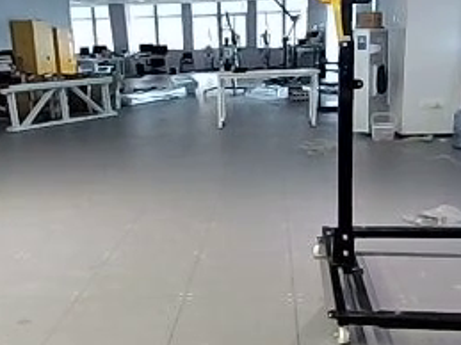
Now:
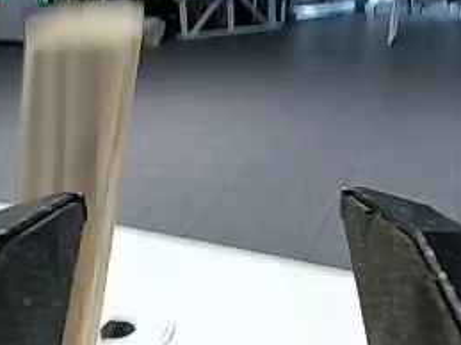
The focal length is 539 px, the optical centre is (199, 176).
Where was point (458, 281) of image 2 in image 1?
on the gripper
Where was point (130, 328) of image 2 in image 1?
out of view
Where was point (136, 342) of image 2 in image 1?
out of view
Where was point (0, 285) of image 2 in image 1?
on the gripper
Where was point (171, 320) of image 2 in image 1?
out of view
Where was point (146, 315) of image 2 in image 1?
out of view
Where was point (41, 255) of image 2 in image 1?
on the gripper
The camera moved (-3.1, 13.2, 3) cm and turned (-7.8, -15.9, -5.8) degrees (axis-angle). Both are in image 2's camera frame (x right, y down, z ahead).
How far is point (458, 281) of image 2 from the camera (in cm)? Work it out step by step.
Match in image 1: it moves with the camera, so can't triangulate
Estimated depth: about 6.4 cm
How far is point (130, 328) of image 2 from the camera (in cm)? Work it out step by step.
Match in image 1: out of view, so can't triangulate
Estimated depth: about 40.1 cm
